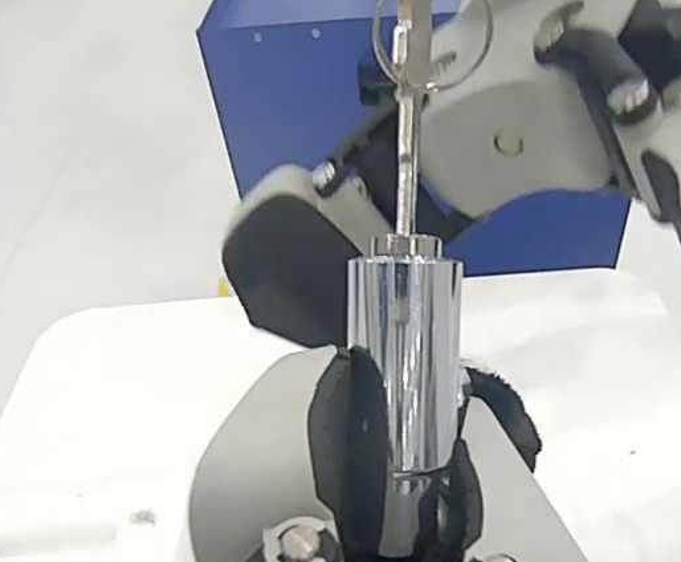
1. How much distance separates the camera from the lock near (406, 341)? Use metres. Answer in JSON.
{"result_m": 0.11}
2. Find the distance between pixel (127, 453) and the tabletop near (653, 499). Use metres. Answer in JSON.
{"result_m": 0.40}
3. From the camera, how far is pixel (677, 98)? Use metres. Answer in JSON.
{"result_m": 0.15}
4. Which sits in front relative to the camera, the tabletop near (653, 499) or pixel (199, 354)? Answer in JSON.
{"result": "tabletop near (653, 499)"}
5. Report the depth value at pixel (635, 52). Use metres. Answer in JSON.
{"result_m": 0.17}
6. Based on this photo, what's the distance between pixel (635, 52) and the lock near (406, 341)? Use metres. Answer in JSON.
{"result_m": 0.11}
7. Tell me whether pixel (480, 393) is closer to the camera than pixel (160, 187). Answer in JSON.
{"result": true}
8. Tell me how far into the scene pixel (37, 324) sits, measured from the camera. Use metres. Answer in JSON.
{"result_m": 1.62}
